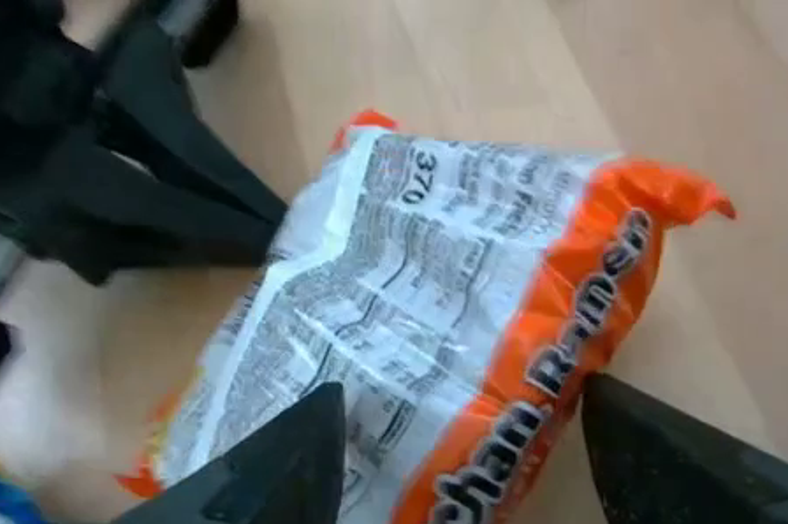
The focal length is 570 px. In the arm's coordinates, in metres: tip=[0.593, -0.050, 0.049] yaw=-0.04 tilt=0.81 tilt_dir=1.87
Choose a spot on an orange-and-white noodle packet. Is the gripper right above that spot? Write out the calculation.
Orange-and-white noodle packet: pixel (407, 368)
Spot straight below the gripper: (462, 415)
Gap right in the image ≈ -0.011 m
Gap up in the image ≈ 0.011 m
Image right, in the arm's axes = (cos(yaw), sin(yaw)) = (cos(-0.04), sin(-0.04)) = (0.999, -0.040)
Image up, in the arm's axes = (-sin(yaw), cos(yaw)) = (0.040, 0.999)
Move = gap right * image right + gap up * image up = -0.011 * (0.999, -0.040) + 0.011 * (0.040, 0.999) = (-0.011, 0.011) m
Goal = tip + move = (0.593, -0.050) + (-0.011, 0.011) = (0.582, -0.039) m
Distance to move = sqrt((-0.011)^2 + 0.011^2) = 0.016 m
Lined up (within 0.02 m)? 0.016 < 0.02, so yes
